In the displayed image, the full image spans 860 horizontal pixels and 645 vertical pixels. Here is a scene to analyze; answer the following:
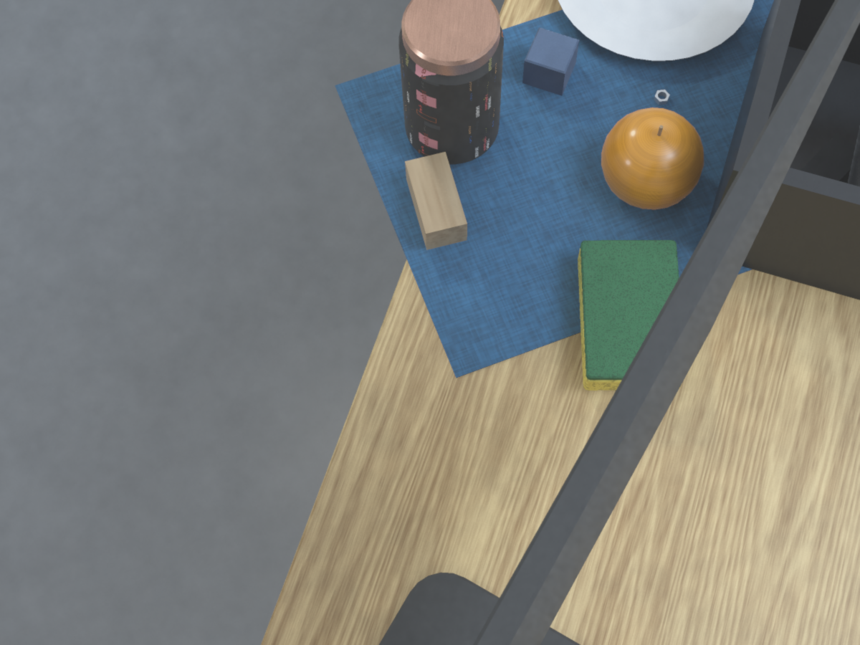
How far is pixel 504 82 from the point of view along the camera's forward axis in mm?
952

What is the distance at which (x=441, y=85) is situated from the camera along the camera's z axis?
2.708 feet

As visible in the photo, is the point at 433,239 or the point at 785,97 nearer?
the point at 785,97

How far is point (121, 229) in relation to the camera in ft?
6.08

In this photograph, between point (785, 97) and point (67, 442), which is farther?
point (67, 442)

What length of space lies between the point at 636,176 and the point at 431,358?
186mm

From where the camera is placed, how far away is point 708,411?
2.790 ft

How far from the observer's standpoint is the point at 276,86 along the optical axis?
1.94 meters

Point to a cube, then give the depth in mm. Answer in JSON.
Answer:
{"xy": [550, 61], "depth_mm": 921}

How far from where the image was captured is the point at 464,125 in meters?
0.87

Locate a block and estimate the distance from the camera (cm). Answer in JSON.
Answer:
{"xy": [436, 201], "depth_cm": 88.5}

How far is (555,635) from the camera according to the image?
786 millimetres

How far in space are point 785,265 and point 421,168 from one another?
260 mm

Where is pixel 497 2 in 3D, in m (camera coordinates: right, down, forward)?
(0.106, -0.503, 1.994)

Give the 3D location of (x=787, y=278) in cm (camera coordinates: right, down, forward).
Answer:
(24.9, -3.1, 88.3)

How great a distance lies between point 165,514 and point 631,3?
3.317 ft

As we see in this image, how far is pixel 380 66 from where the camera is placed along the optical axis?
6.409 ft

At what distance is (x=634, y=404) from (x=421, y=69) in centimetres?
52.0

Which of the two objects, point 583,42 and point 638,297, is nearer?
point 638,297
